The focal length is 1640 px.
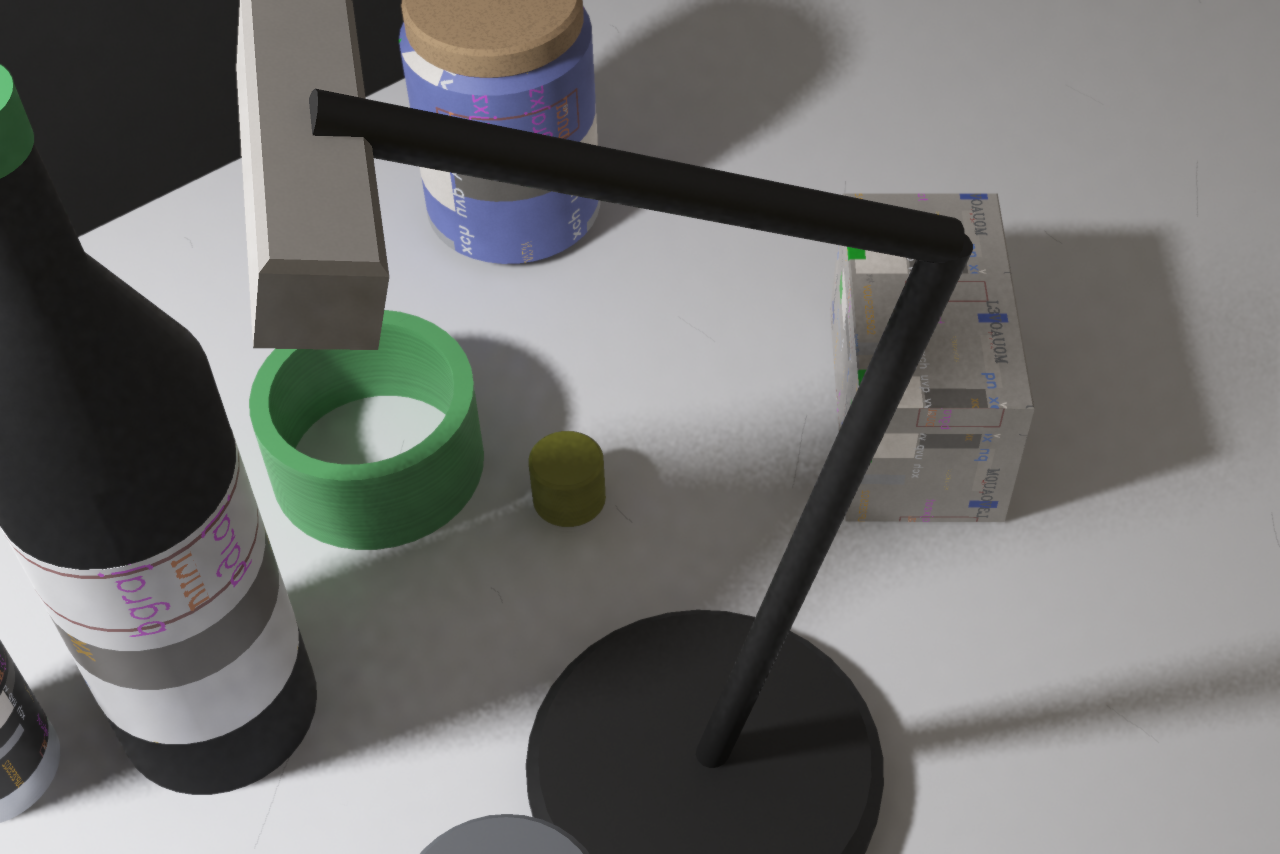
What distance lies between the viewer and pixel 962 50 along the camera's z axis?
2.880 feet

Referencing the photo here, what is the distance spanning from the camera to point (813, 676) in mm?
618

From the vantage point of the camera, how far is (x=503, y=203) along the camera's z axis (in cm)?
74.5

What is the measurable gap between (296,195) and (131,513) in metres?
0.187

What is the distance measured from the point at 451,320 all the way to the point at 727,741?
269 mm

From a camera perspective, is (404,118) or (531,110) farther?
(531,110)

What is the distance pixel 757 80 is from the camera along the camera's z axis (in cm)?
86.5

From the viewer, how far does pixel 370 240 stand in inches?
12.72

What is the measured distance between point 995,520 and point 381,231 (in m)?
0.414

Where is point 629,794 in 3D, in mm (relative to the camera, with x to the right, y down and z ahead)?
(-4, 132, 589)

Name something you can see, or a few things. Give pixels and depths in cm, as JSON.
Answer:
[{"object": "box", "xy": [954, 383], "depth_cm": 63.2}]

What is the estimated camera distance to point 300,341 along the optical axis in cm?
32.9

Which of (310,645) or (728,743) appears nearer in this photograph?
(728,743)

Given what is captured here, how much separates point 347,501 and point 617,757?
15.2cm

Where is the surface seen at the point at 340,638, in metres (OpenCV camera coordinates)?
(-0.119, 0.084, 0.653)

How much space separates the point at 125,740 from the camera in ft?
1.949

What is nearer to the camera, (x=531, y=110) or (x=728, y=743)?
(x=728, y=743)

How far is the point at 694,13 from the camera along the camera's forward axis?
90.2cm
